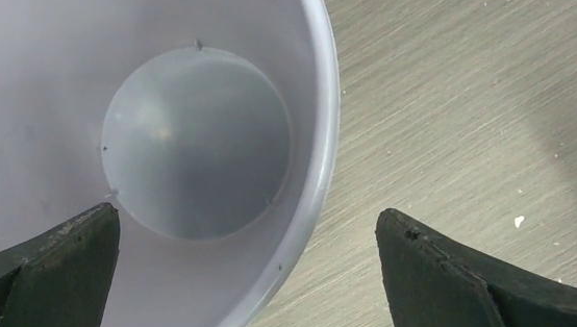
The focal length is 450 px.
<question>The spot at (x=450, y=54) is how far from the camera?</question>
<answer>42.9 cm.</answer>
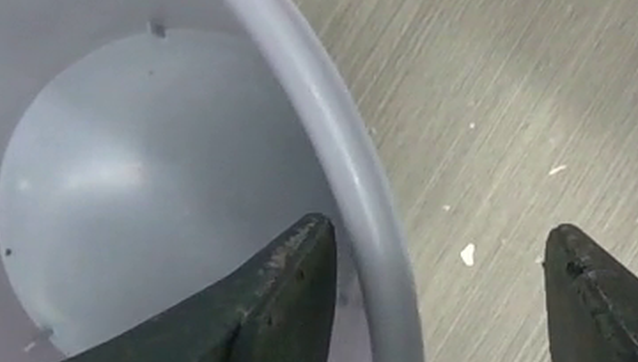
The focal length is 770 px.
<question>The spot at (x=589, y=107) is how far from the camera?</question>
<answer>38.4 cm.</answer>
